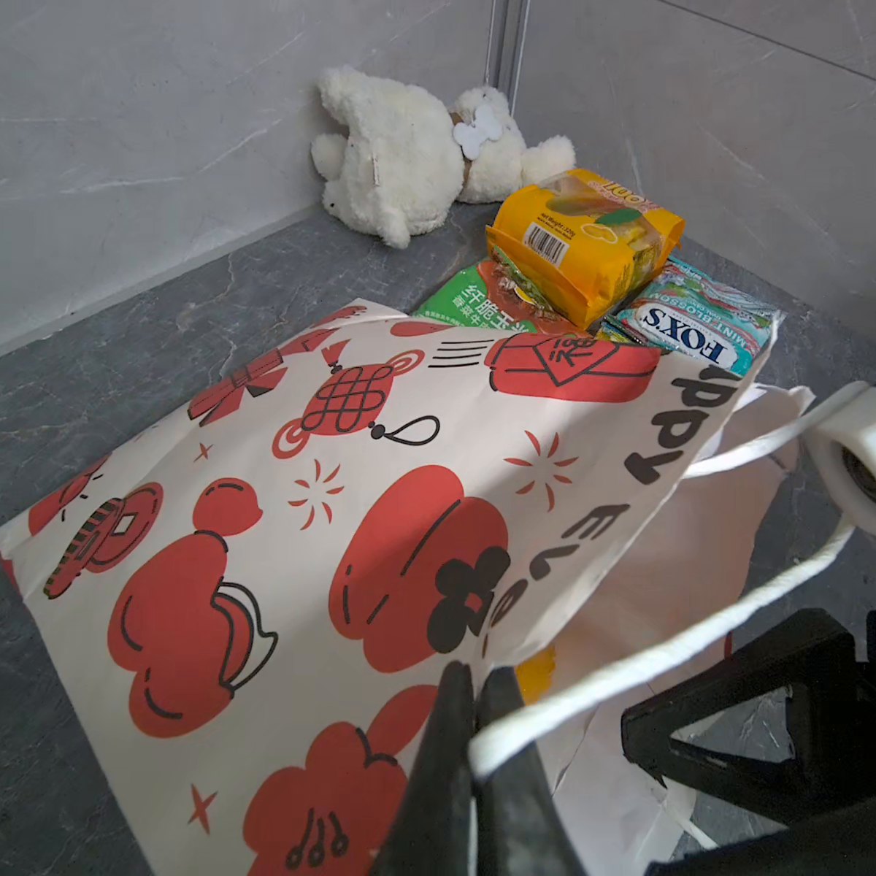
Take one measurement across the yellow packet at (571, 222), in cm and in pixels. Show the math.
Real span ≈ 14.6 cm
Edges: (527, 186), (643, 283)
Span in pixels = √((643 − 527)² + (283 − 186)²) = 151 px
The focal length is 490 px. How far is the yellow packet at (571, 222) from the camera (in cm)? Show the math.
Distance = focal length × real span / span in pixels = 490 × 14.6 / 151 = 47.4 cm
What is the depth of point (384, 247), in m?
0.521
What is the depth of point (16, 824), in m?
0.235
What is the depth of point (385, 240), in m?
0.486
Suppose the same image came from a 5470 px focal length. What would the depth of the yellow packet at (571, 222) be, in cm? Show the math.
Distance = focal length × real span / span in pixels = 5470 × 14.6 / 151 = 528.9 cm
